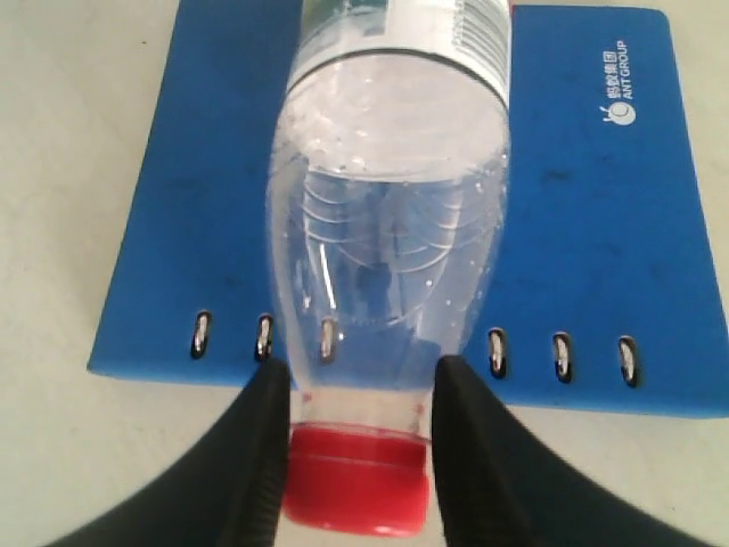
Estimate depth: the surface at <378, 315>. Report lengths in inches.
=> 4.6 inches
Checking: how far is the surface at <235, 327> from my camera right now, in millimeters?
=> 170 millimeters
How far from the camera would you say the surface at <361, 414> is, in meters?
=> 0.103 meters
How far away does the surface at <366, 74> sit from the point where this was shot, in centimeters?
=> 13.9 centimeters
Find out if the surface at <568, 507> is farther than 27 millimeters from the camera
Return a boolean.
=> true
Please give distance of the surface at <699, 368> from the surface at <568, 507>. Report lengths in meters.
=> 0.123 meters
